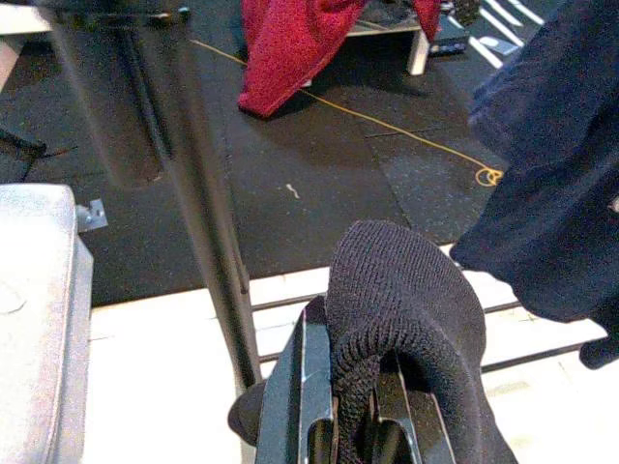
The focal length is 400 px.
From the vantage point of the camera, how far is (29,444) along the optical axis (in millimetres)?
449

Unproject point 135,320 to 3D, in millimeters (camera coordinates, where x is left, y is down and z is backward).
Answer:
(406, 208, -909)

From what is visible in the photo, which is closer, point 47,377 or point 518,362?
point 47,377

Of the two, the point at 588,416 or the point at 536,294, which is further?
the point at 588,416

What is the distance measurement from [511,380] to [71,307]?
0.866m

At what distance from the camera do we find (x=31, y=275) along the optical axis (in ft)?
1.865

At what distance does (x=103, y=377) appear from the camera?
828 mm

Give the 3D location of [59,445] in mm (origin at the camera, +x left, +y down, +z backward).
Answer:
(339, 289, -528)

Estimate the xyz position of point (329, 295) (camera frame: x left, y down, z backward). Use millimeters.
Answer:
(-5, 16, -99)

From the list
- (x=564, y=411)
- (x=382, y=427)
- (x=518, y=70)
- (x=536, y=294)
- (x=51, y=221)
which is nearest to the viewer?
(x=382, y=427)

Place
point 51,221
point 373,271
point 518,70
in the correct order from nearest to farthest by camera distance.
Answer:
point 373,271, point 518,70, point 51,221

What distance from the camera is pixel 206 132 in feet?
0.476

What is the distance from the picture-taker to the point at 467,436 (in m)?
0.077

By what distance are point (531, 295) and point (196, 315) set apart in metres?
0.708

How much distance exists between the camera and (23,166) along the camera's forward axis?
1.152 meters

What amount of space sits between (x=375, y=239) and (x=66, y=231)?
0.686 m

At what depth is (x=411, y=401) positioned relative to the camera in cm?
6.8

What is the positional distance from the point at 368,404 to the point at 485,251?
49.4 cm

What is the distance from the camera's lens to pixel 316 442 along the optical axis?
2.41 inches

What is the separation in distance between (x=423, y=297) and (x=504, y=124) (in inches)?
13.39

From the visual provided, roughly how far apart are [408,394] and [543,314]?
0.506m

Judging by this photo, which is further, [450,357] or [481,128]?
[481,128]

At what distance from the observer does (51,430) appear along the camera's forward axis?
0.474 m
